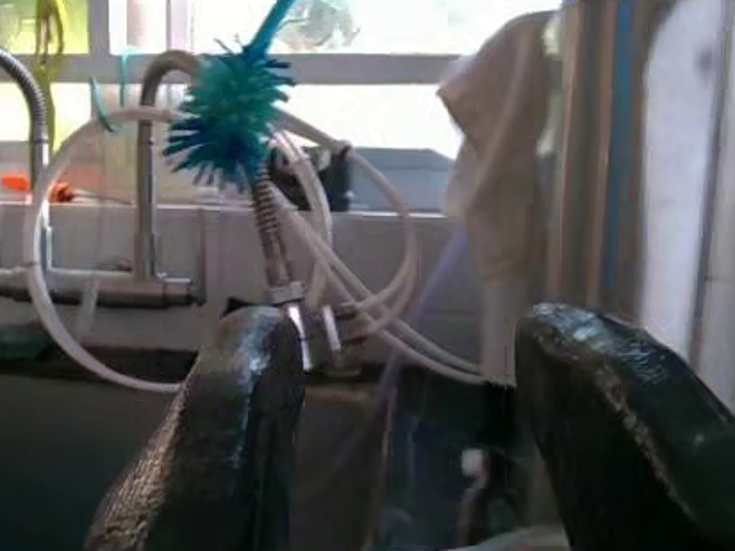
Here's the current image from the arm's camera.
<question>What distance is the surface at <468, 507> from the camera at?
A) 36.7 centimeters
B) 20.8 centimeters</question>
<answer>A)</answer>
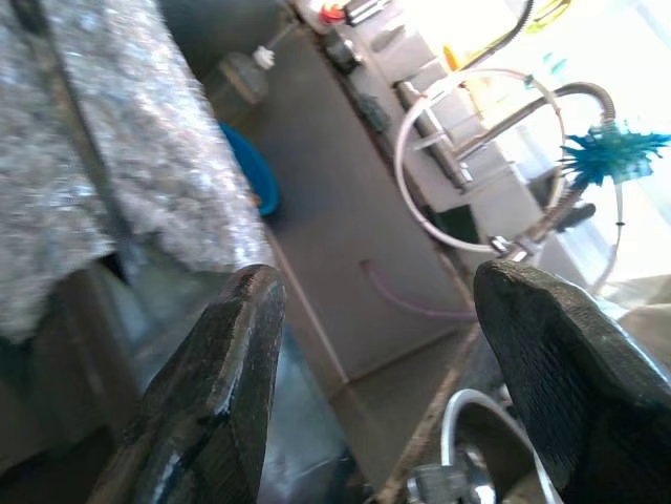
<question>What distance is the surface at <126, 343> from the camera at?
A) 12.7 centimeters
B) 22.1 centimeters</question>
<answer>A)</answer>
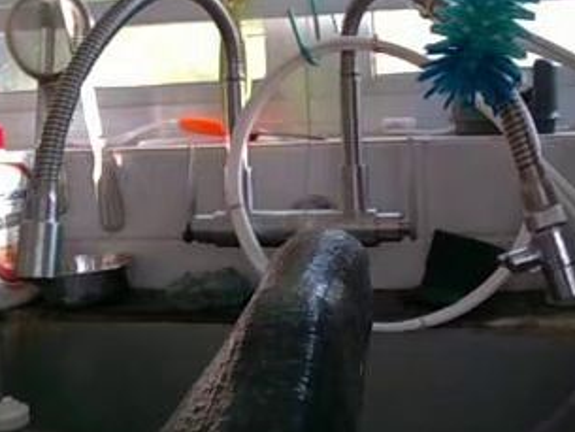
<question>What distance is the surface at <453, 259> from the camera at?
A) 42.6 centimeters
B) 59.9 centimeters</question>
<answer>B)</answer>
